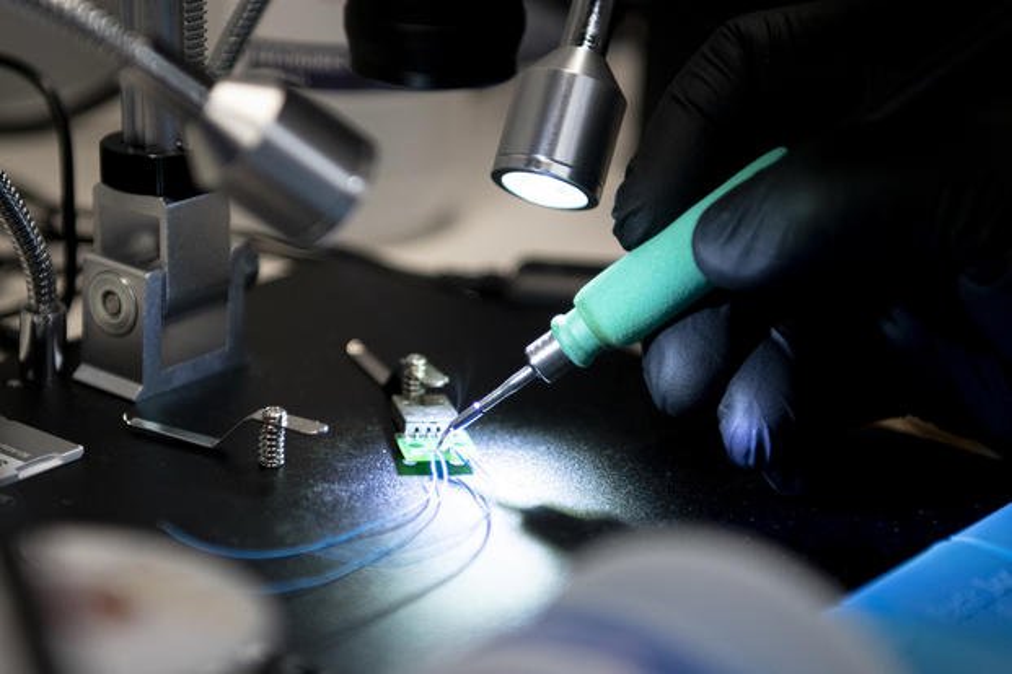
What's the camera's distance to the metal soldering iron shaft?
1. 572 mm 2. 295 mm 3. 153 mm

1. 572 mm

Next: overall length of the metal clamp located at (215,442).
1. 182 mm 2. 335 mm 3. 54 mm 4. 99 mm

3. 54 mm

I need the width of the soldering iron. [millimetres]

20 mm.

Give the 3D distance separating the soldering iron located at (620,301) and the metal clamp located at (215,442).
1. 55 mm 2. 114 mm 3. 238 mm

2. 114 mm

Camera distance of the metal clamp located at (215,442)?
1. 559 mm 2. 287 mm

1. 559 mm

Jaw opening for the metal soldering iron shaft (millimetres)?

4 mm.

